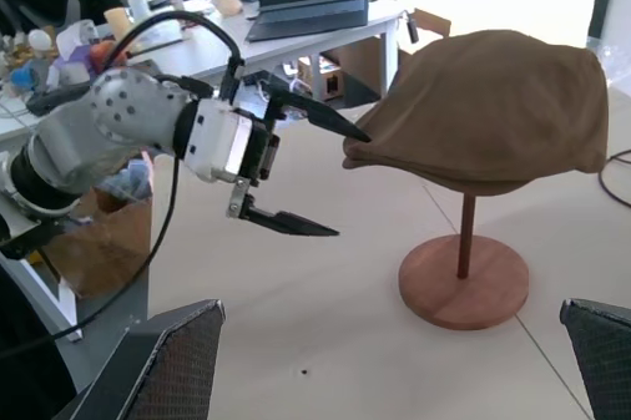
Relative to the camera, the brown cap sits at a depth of 36.9cm.
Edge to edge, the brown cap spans 18.9cm.
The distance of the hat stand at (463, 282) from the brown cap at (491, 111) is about 21.6cm.
